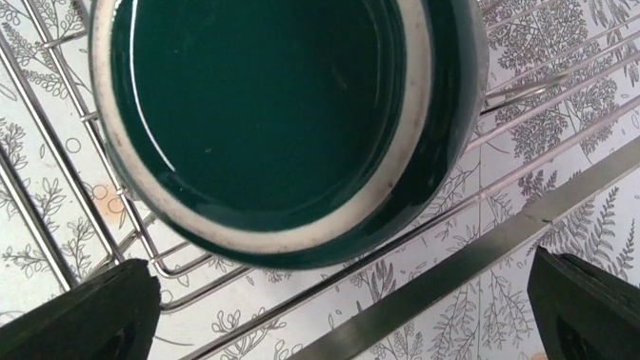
**Which side edge of the image is the dish rack seen at 542,88 close to, left or right?
(a) left
(b) right**
b

**After a vertical flip of this frame, where would the dish rack seen at 542,88 appear: right or left?
(a) right
(b) left**
a

